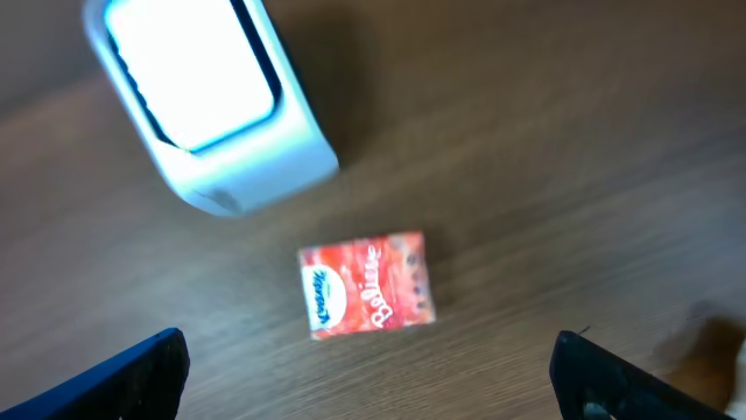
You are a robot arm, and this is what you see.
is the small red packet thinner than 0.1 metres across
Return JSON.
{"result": true}

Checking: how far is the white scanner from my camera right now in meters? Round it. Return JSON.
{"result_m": 0.19}

